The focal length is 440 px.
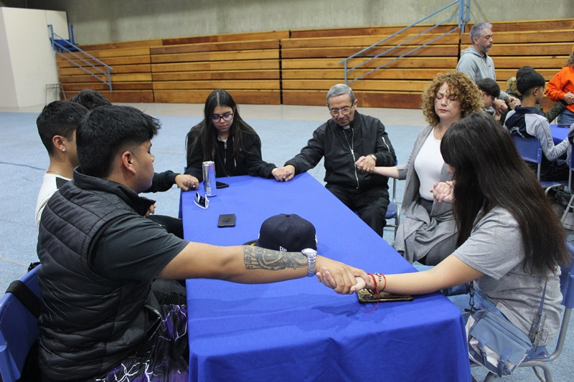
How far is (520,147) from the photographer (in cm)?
367

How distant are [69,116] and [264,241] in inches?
48.6

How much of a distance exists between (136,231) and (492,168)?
3.84 feet

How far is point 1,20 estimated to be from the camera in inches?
497

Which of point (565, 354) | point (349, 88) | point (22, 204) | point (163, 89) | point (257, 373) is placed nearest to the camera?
point (257, 373)

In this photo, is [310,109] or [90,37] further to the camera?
[90,37]

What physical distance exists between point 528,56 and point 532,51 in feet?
0.37

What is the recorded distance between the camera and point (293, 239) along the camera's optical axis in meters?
1.63

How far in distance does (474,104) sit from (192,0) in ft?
36.1

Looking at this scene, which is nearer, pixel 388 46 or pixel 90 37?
pixel 388 46

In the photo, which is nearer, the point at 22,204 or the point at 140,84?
the point at 22,204

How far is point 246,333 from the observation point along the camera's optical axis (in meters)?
1.24

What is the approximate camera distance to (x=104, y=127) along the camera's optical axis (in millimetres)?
1347

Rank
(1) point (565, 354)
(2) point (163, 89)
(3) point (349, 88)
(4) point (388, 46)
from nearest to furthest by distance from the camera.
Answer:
1. (1) point (565, 354)
2. (3) point (349, 88)
3. (4) point (388, 46)
4. (2) point (163, 89)

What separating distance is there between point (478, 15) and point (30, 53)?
1242 cm

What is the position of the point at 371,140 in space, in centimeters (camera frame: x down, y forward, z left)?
(-36, 313, -60)

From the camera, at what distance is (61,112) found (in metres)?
2.17

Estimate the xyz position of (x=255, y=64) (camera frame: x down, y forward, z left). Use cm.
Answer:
(-325, 1139, 82)

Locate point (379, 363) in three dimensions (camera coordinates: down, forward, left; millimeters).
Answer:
(489, 1253, -261)

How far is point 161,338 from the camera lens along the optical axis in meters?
1.51

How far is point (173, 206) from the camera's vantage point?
171 inches

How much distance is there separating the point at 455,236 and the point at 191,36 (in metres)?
11.4

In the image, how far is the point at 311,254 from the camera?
1396mm
